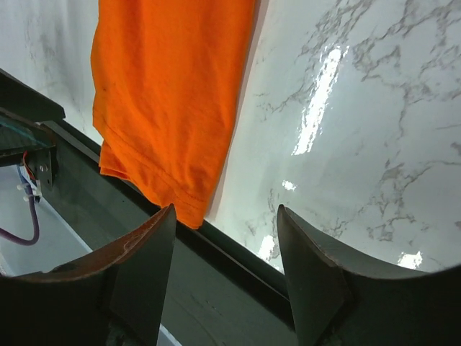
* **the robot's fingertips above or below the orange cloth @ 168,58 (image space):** Below.
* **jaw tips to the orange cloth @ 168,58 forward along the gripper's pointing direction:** 105 mm.
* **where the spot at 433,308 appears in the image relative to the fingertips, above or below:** Below.
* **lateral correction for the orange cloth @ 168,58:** Left: 39 mm.
